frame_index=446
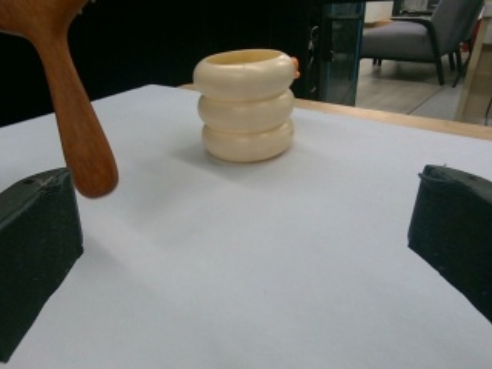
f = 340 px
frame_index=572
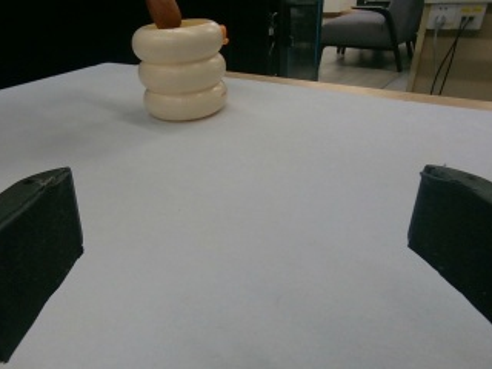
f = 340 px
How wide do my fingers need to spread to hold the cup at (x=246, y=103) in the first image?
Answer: 9.5 cm
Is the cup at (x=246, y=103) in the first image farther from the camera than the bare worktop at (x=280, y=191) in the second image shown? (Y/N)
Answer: Y
